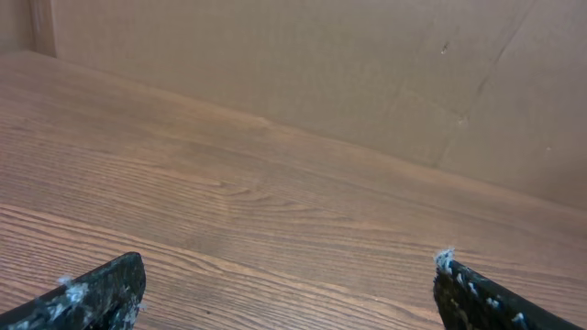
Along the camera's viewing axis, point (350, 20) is 52.5 cm out.
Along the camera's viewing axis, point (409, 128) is 61.2 cm out.
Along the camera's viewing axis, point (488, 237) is 46.2 cm out.
